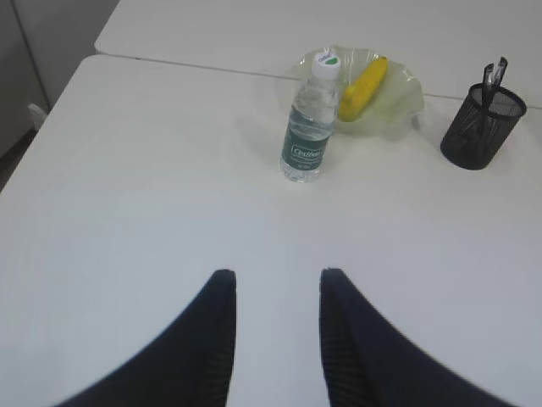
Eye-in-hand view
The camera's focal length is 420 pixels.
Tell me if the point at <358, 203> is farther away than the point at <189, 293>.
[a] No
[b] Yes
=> b
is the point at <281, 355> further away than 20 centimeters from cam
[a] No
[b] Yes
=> b
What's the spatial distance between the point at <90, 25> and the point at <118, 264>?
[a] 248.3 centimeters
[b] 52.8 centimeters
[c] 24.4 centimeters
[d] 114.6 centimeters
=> d
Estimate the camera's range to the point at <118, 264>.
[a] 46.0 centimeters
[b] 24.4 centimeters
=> a
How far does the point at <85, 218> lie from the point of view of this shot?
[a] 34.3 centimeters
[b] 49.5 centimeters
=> b
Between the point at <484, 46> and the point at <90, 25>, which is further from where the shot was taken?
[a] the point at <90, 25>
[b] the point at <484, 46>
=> a
